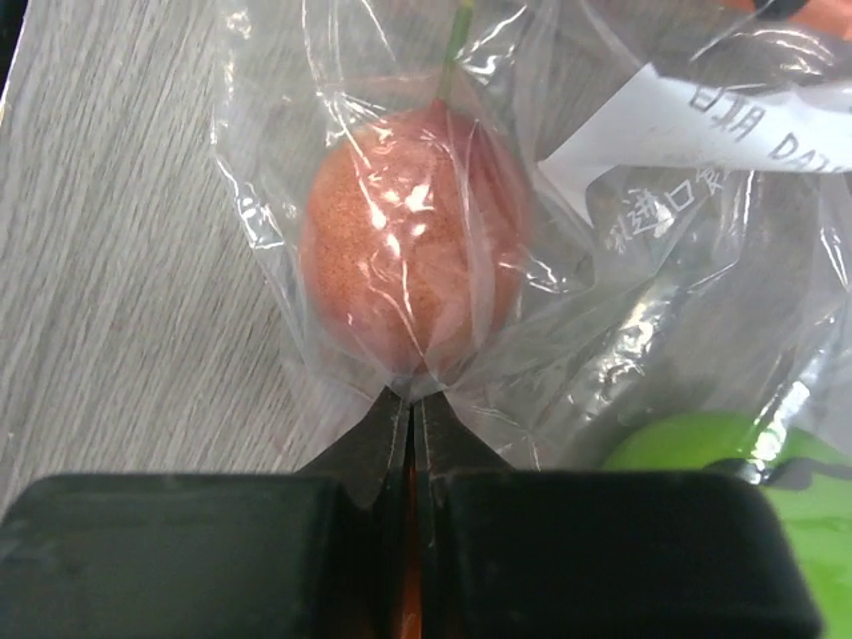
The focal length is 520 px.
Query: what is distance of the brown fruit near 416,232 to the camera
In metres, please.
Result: About 0.12 m from the camera.
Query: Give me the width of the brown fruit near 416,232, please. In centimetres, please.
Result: Just about 5 cm.
